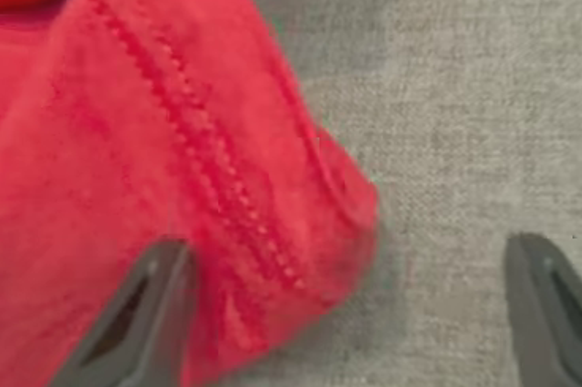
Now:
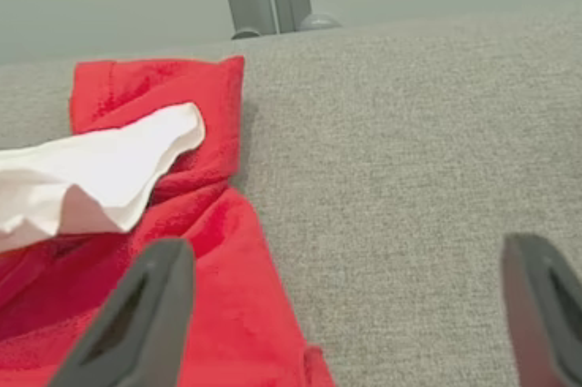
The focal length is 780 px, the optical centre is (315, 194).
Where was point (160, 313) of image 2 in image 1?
on the gripper
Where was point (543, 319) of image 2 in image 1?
on the gripper
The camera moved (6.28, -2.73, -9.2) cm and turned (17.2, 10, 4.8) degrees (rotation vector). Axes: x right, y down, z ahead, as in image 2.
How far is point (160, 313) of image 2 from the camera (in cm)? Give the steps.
Match in image 1: it moves with the camera, so can't triangulate
Depth ≈ 9.2 cm
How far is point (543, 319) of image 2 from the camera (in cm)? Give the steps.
Match in image 1: it moves with the camera, so can't triangulate
Depth ≈ 9.0 cm
